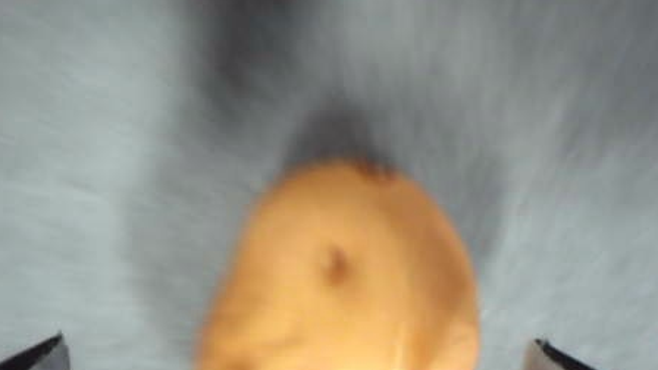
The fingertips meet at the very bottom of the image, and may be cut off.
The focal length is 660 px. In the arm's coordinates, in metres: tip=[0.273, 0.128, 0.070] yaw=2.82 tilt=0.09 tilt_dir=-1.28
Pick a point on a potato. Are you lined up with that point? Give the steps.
Potato: pixel (335, 344)
Going straight down, the gripper lands at: (311, 319)
Offset right in the picture: about 0.006 m
Offset up in the picture: about -0.004 m
Picture right, in the arm's axes = (cos(yaw), sin(yaw)) = (cos(2.82), sin(2.82)) = (-0.949, 0.316)
Picture up, in the arm's axes = (-sin(yaw), cos(yaw)) = (-0.316, -0.949)
Move = offset right * picture right + offset up * picture up = 0.006 * (-0.949, 0.316) + (-0.004) * (-0.316, -0.949) = (-0.004, 0.006) m
Goal = tip + move = (0.273, 0.128) + (-0.004, 0.006) = (0.269, 0.134) m
Distance to move = sqrt((-0.004)^2 + 0.006^2) = 0.007 m
Lined up (within 0.02 m)? 0.007 < 0.02, so yes
